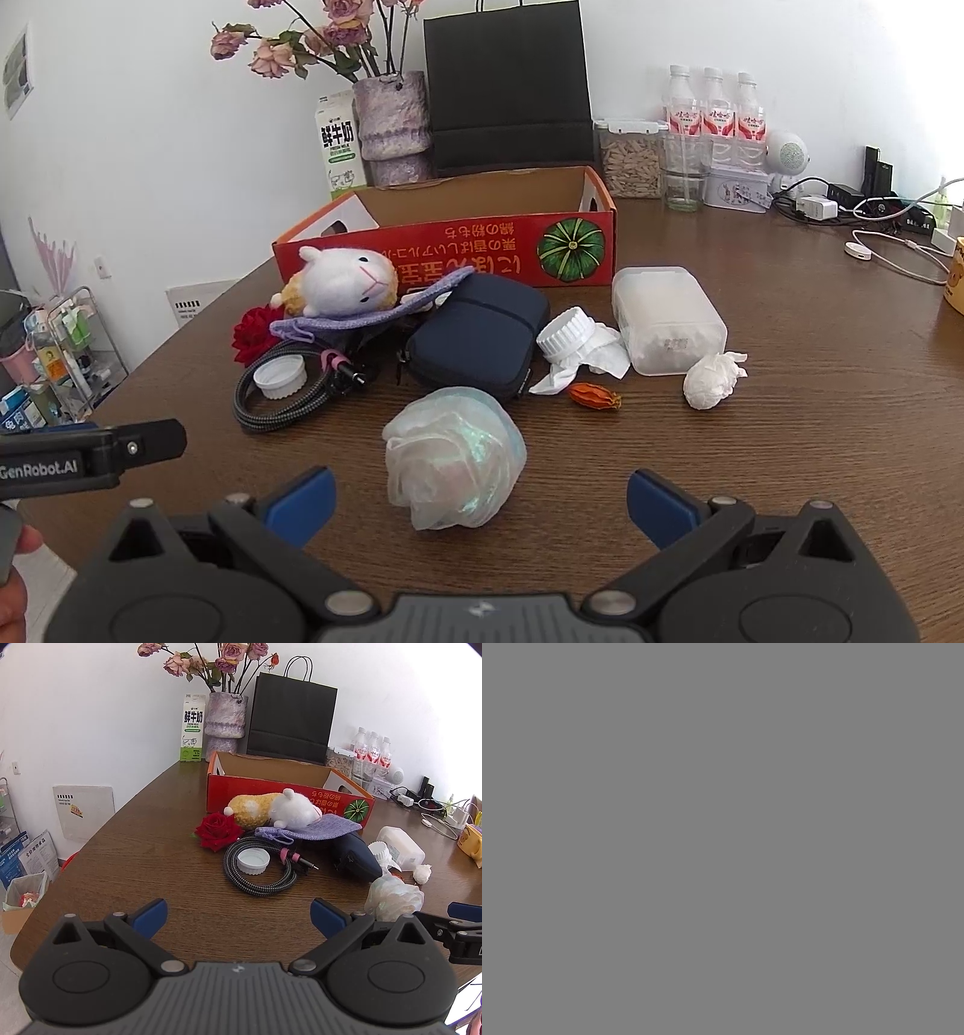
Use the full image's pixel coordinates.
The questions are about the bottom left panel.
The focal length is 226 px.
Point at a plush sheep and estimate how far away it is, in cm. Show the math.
Location: (271, 810)
Edges: (223, 810), (319, 808)
Apparent span = sqrt((319 - 223)^2 + (810 - 808)^2) = 96 px
Real span ≈ 13.3 cm
Distance = focal length * real span / apparent span = 226 * 13.3 / 96 = 31.3 cm
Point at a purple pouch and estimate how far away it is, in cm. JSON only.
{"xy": [311, 830], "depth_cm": 28.8}
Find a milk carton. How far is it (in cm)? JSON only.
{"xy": [192, 729], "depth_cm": 65.9}
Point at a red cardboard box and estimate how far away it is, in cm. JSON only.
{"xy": [270, 785], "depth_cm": 35.9}
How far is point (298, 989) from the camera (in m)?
0.049
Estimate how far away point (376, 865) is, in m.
0.260
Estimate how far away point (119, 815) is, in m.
0.361
